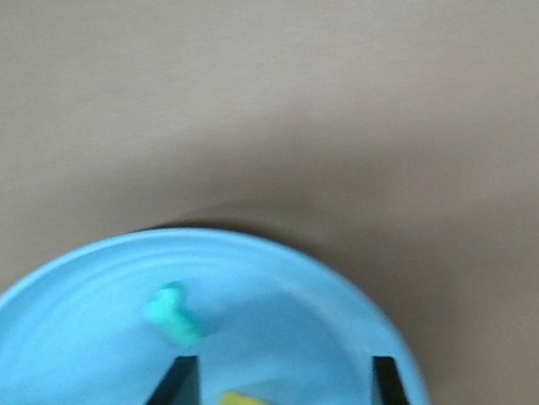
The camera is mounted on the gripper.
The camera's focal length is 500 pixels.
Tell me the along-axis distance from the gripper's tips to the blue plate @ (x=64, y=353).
approximately 3.9 centimetres
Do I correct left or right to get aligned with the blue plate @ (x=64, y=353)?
left
